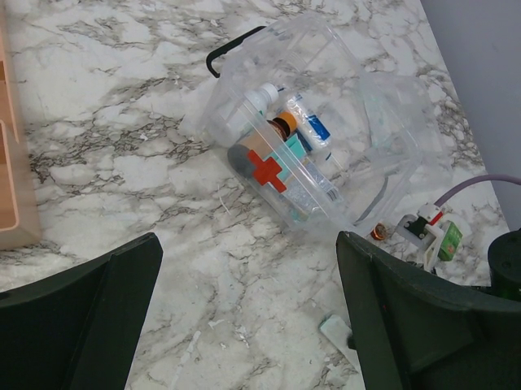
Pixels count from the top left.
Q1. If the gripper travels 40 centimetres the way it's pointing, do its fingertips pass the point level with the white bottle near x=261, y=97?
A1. Yes.

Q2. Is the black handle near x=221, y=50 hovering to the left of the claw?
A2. Yes.

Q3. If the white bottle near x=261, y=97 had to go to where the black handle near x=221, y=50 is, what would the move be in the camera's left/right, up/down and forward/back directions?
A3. 4.2 centimetres left, 3.4 centimetres up, 5.4 centimetres back.

